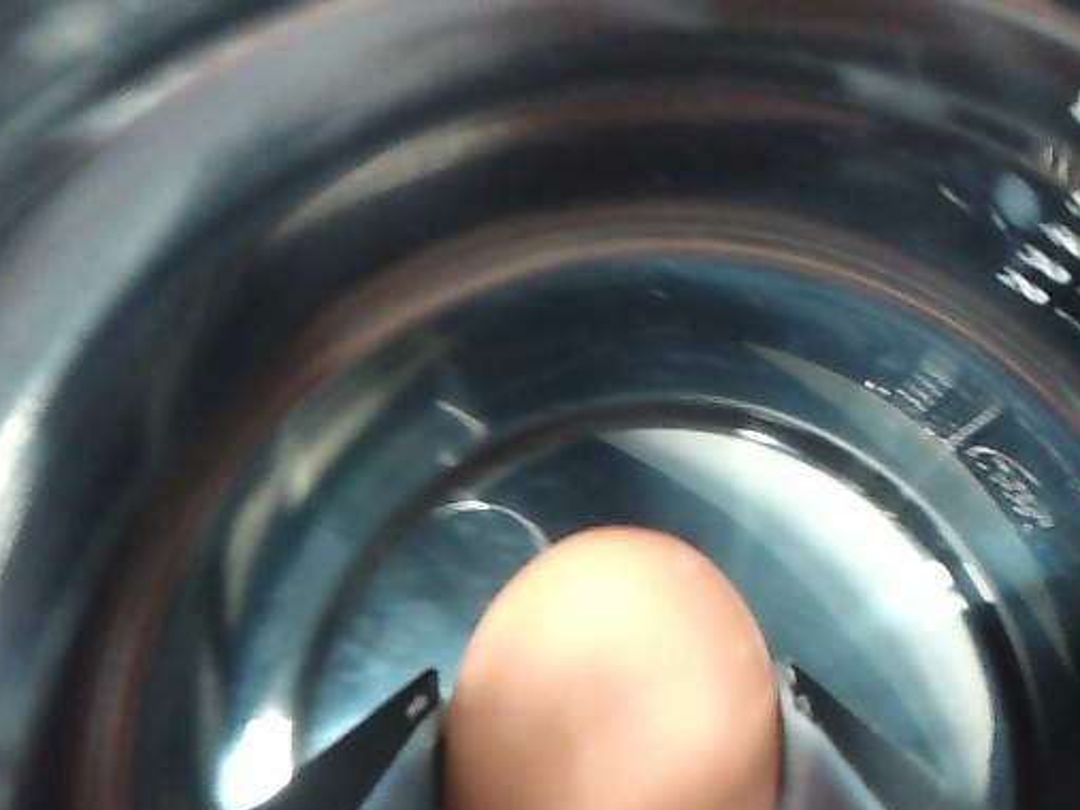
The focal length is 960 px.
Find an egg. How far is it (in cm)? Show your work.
Position in the image: (610, 734)
Edges: (444, 776), (778, 721)
Size in the image = √((778 - 444)² + (776 - 721)²) = 338 px
Real size ≈ 4.0 cm
Distance = focal length × real size / size in the image = 960 × 4.0 / 338 = 11.4 cm
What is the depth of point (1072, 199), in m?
0.12
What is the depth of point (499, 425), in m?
0.18
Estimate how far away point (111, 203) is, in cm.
11.2
